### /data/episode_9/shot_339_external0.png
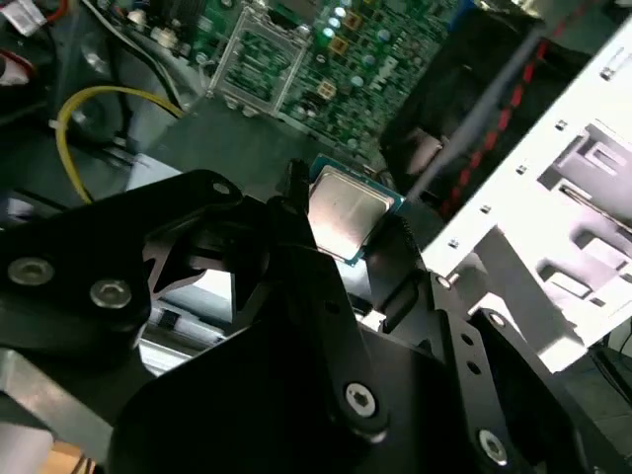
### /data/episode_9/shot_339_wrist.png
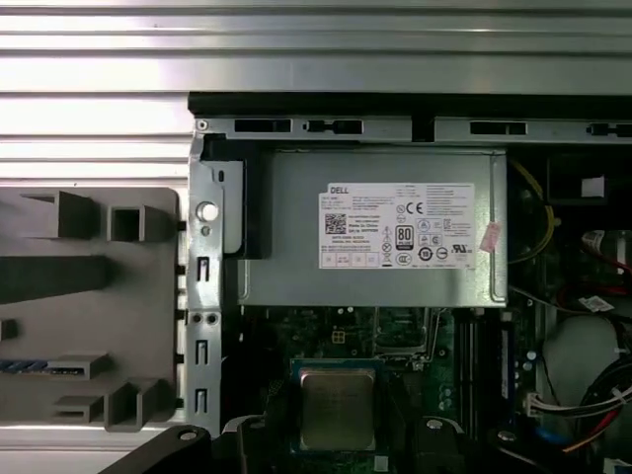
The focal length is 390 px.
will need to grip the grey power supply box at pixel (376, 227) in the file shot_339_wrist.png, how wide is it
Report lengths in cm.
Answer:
7.8 centimeters.
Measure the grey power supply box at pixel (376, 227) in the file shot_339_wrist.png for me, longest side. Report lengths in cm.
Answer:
11.6 centimeters.
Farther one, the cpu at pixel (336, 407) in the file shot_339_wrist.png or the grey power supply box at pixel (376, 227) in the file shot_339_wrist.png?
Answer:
The grey power supply box.
